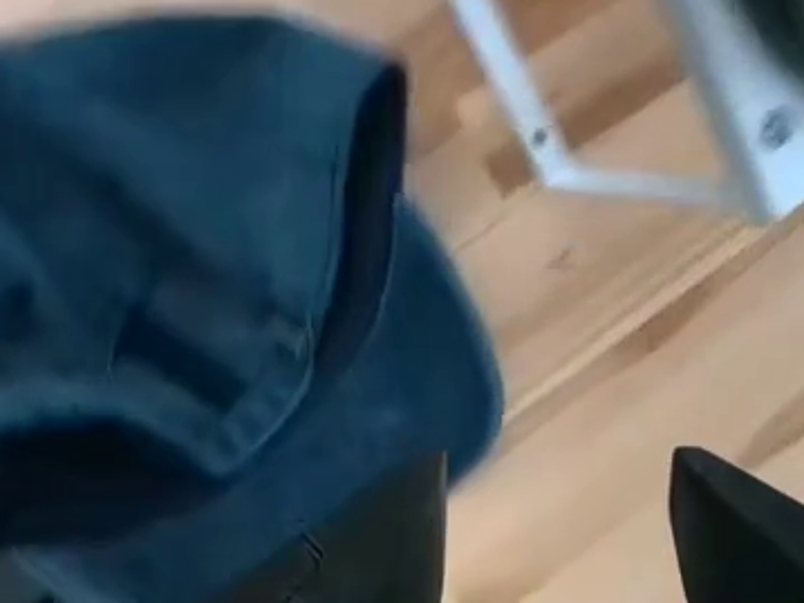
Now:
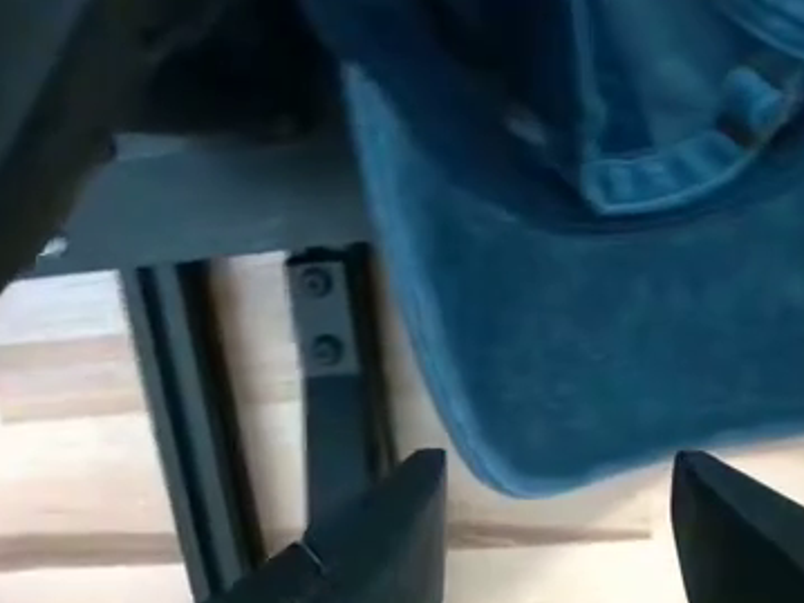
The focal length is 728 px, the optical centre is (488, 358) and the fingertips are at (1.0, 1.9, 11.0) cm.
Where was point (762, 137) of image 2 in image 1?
[310, 357]
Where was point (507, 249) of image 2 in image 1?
[183, 537]
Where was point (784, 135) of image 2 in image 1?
[321, 349]
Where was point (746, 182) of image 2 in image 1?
[316, 384]
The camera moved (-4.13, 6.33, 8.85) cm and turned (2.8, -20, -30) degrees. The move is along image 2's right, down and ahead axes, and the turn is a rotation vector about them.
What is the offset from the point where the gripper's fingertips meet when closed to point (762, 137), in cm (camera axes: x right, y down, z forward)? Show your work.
Match in image 1: (310, 357)
Lens distortion: small
With the camera's turn undone = (310, 357) rotated by (-2.8, 20, 30) degrees = (571, 369)
Disparity in y = 369 - 137 = 232 px
Pixels from centre = 369 - 358 = 11 px
Depth = (focal length * move down - pixels from centre * move ahead) / disparity = (728 * 6.33 - 11 * 8.85) / 232 = (4608.24 - 97.35) / 232 = 4510.89 / 232 = 19.4 cm
Right of the camera = (x - centre x) * depth / focal length = (762 - 488) * 19.4 / 728 = 7.3 cm
Down from the camera = (y - centre y) * depth / focal length = (137 - 358) * 19.4 / 728 = -5.9 cm
From the fingertips = (right, down, depth) - fingertips = (7.3, -5.9, 19.4) - (1.0, 1.9, 11.0) = (6.3, -7.8, 8.4) cm
Would closing now pinch that exact spot? no
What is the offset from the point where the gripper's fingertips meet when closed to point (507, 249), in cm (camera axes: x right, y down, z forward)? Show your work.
Match in image 1: (183, 537)
Lens distortion: small
With the camera's turn undone = (183, 537) rotated by (-2.8, 20, 30) degrees = (390, 455)
Disparity in y = 455 - 249 = 206 px
Pixels from centre = 455 - 358 = 97 px
Depth = (focal length * move down - pixels from centre * move ahead) / disparity = (728 * 6.33 - 97 * 8.85) / 206 = (4608.24 - 858.45) / 206 = 3749.79 / 206 = 18.2 cm
Right of the camera = (x - centre x) * depth / focal length = (507 - 488) * 18.2 / 728 = 0.5 cm
Down from the camera = (y - centre y) * depth / focal length = (249 - 358) * 18.2 / 728 = -2.7 cm
From the fingertips = (right, down, depth) - fingertips = (0.5, -2.7, 18.2) - (1.0, 1.9, 11.0) = (-0.5, -4.6, 7.2) cm
Would closing now pinch that exact spot? no
